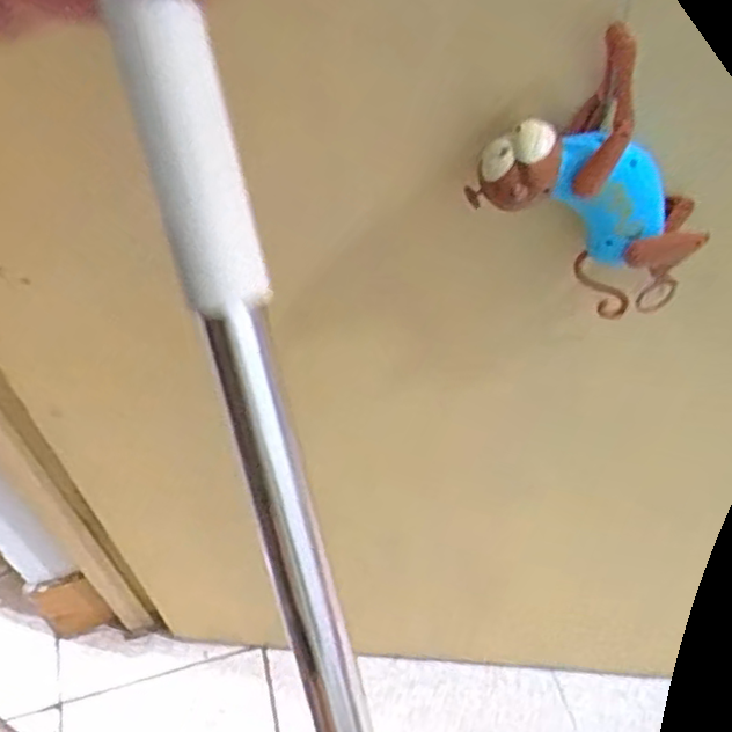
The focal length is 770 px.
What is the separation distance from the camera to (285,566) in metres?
0.315

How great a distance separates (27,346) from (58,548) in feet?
1.495

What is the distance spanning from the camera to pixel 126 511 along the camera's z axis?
2.966 feet

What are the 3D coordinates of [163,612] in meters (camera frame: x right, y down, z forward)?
(-0.296, 0.361, 1.128)

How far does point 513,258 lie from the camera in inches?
21.46

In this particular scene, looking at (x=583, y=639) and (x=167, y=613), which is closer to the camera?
(x=583, y=639)

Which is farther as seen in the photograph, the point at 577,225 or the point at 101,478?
the point at 101,478

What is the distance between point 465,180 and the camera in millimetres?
493

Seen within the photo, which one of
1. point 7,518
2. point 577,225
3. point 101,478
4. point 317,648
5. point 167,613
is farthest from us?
point 167,613

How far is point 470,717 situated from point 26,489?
686 mm

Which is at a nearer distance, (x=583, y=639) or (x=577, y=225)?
(x=577, y=225)

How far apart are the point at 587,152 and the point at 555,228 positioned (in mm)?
80

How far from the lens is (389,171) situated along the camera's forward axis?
539mm

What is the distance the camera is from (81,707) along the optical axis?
114.4cm

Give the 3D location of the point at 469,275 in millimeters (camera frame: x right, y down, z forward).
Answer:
(78, -69, 581)

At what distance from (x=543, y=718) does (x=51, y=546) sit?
2.344ft

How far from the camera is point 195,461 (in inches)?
30.89

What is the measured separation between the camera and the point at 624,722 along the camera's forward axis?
107.9 centimetres

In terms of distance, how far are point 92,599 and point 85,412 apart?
51.3cm

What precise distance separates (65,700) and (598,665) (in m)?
0.781

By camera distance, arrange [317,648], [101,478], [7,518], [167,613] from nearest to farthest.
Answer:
[317,648] → [101,478] → [7,518] → [167,613]

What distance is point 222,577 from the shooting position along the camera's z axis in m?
1.019

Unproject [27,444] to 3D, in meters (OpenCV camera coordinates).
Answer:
(-0.355, 0.082, 0.807)
